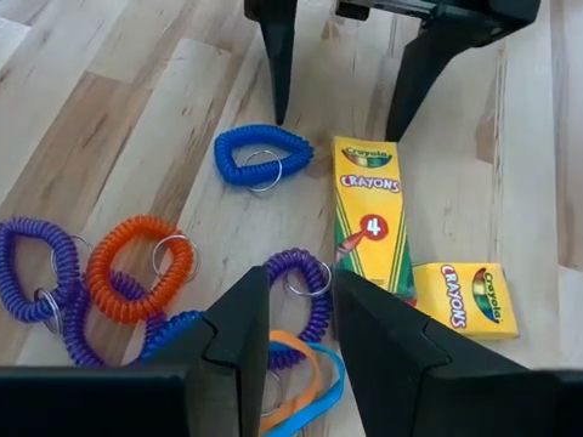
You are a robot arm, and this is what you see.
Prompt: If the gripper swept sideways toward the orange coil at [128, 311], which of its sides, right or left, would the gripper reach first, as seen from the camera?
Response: right

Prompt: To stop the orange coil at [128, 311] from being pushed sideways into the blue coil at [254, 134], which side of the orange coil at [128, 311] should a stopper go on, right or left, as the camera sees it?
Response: right

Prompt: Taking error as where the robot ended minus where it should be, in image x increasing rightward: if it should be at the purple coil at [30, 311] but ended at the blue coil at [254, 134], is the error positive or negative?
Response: positive

